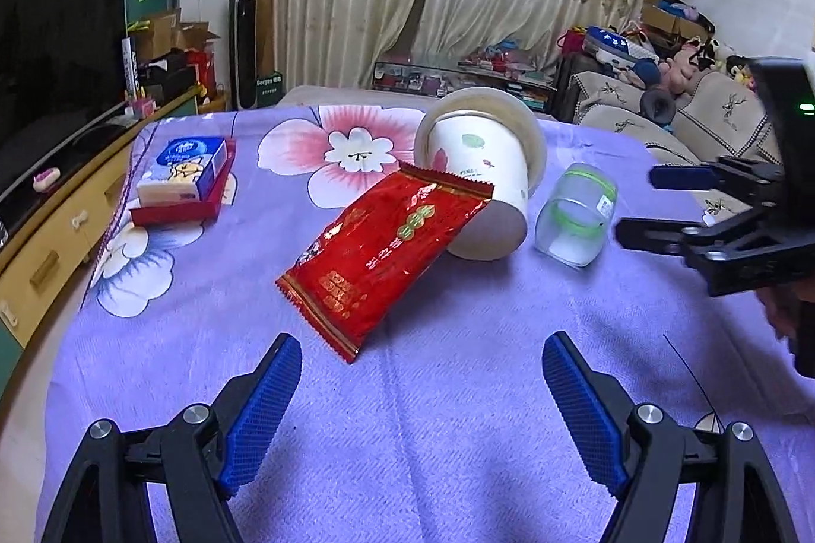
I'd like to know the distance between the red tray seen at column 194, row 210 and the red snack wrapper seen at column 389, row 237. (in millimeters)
138 mm.
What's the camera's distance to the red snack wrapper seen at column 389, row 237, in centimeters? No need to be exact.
19 cm.
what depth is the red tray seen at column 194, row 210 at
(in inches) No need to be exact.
8 in.
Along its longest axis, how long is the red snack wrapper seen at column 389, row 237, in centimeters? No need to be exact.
10 cm.
